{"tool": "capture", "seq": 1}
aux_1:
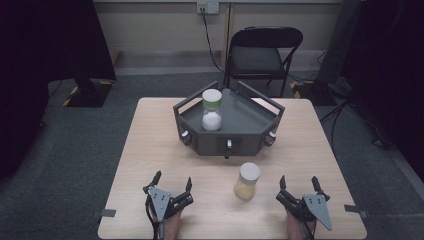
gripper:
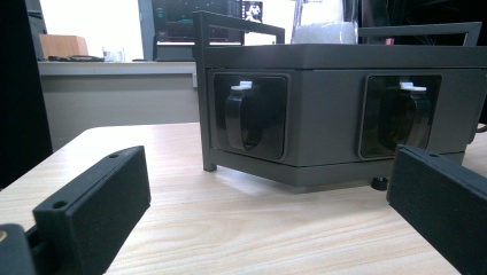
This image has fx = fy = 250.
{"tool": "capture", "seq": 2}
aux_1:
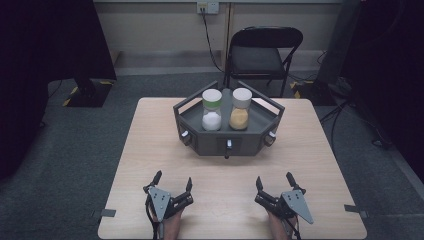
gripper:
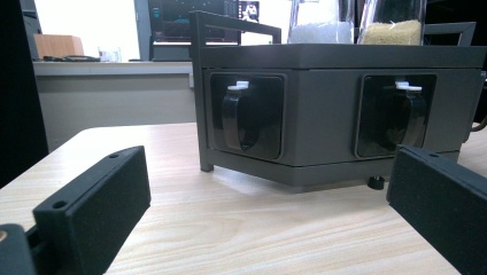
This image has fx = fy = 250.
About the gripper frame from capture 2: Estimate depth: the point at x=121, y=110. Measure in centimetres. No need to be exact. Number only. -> 156
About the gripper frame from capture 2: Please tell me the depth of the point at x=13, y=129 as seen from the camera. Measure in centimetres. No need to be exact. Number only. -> 105
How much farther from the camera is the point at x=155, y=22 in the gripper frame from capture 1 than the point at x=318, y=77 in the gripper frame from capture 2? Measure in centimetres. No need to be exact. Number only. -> 152
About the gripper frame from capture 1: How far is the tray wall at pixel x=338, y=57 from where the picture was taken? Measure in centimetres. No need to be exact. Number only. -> 20
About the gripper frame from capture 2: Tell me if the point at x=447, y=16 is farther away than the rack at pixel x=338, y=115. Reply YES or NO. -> YES
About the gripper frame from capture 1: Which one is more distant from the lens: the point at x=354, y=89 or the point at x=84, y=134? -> point at x=84, y=134
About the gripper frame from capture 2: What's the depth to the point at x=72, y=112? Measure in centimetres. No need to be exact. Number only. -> 150
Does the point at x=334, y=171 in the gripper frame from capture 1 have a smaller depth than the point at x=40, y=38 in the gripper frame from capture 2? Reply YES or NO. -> YES
